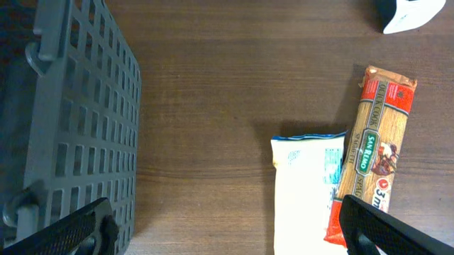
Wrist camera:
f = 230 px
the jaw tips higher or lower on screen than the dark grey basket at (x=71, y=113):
Lower.
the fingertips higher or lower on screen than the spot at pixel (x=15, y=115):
Lower.
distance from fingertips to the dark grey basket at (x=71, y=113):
18 cm.
